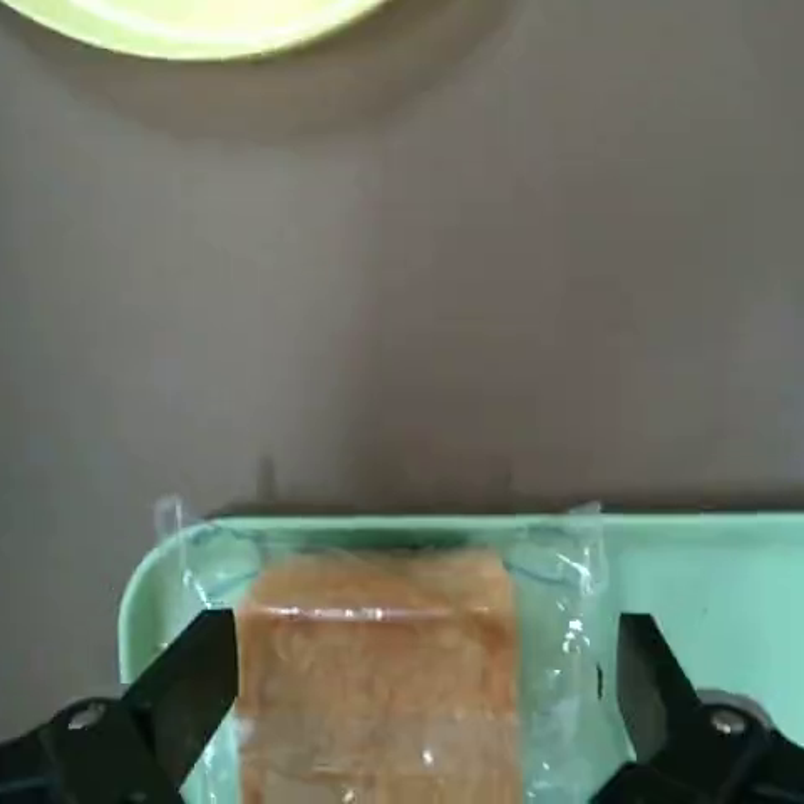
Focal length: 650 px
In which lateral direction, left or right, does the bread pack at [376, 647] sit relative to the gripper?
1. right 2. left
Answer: 2
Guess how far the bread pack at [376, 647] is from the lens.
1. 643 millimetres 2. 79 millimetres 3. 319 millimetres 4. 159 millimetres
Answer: 4
